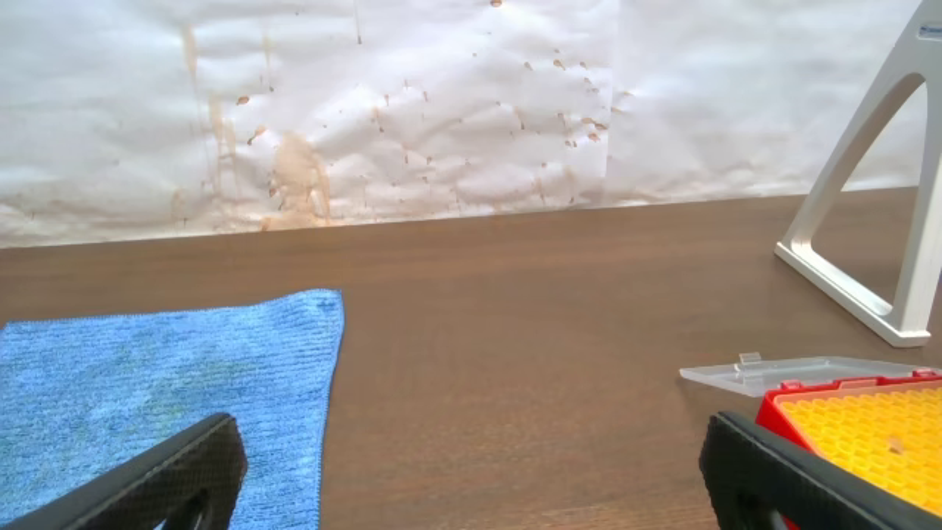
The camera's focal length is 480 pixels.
Prompt: Which way should I jog the tool to line it up with the cloth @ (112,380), left or right? Format: JSON
Response: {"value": "left"}

Prompt: what is distance of the cloth to the camera
(in millimetres) Format: JSON
Response: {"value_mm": 360}

